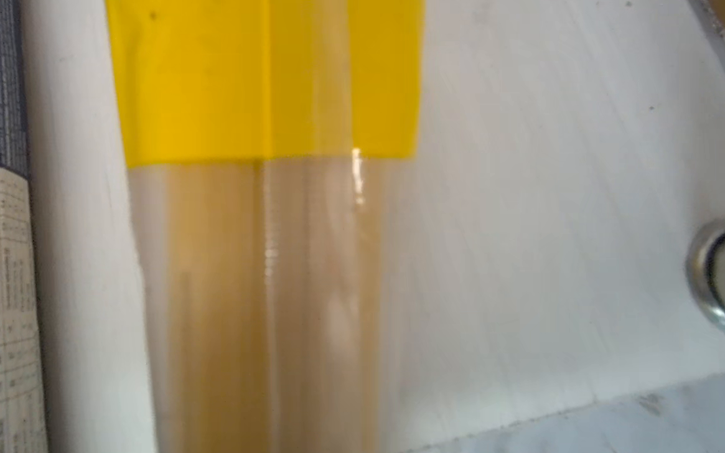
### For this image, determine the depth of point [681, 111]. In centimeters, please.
About 14.6 centimeters.

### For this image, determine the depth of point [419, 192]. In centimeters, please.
About 13.7 centimeters.

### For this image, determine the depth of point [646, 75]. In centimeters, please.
About 14.6 centimeters.

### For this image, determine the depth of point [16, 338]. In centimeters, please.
About 10.6 centimeters.

